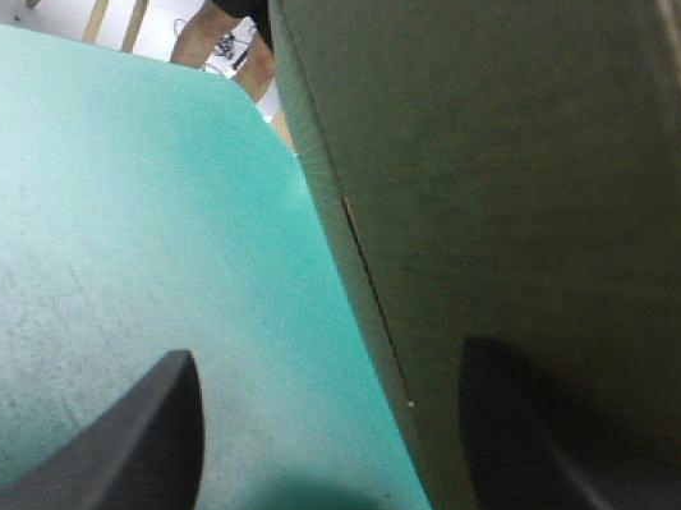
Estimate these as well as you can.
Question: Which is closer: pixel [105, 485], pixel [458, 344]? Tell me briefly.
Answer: Pixel [105, 485].

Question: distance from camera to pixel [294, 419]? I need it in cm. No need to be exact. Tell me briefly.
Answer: Roughly 54 cm from the viewpoint.

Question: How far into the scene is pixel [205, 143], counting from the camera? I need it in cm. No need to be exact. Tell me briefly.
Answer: Approximately 77 cm.

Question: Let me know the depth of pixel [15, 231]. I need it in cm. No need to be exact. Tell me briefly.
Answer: Approximately 45 cm.

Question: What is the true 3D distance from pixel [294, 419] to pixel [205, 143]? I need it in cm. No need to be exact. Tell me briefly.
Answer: ~38 cm

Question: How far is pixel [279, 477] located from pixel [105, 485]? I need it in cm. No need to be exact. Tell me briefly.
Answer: approx 43 cm

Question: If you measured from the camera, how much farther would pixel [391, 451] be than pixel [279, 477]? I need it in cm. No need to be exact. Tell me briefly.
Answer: The gap is 13 cm.

